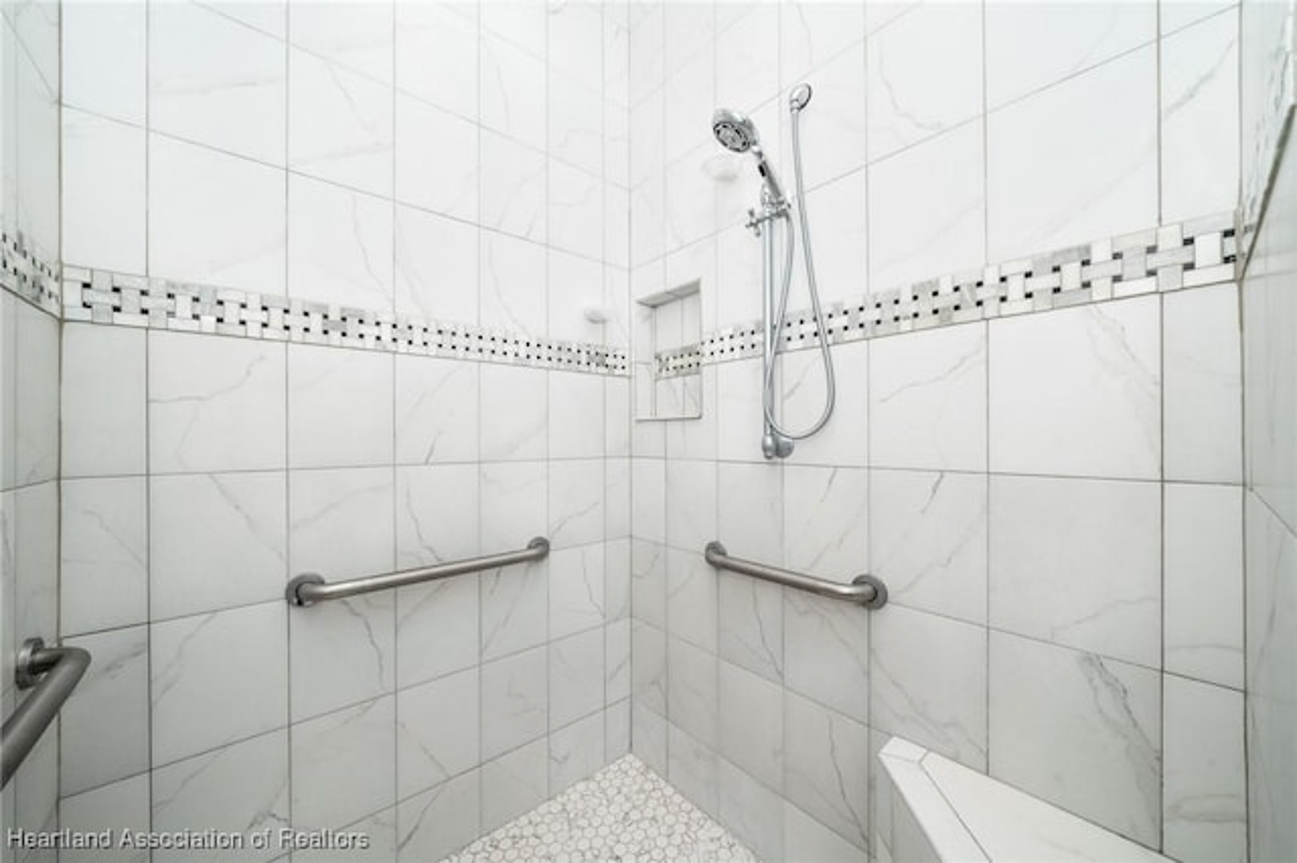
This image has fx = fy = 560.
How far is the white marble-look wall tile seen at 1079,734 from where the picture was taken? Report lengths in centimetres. ~89.9 centimetres
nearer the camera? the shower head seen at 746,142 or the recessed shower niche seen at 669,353 The shower head
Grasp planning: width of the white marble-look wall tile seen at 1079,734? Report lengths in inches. ~11.1 inches
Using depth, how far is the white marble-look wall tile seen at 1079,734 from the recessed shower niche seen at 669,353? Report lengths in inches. ~48.4 inches
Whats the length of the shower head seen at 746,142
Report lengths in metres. ~0.235 metres
